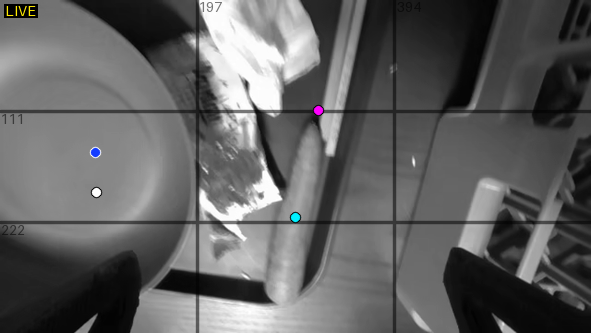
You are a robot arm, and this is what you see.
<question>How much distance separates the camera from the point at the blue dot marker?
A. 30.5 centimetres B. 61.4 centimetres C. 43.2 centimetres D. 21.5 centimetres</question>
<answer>D</answer>
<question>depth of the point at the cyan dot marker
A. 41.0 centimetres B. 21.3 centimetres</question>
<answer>B</answer>
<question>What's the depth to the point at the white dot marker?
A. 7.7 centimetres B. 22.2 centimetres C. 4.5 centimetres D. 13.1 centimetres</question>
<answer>B</answer>
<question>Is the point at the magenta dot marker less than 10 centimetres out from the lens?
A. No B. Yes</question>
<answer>A</answer>
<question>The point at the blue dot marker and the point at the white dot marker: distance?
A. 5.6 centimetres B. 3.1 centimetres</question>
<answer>B</answer>
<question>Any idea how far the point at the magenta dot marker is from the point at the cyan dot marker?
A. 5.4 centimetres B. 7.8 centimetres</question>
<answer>B</answer>
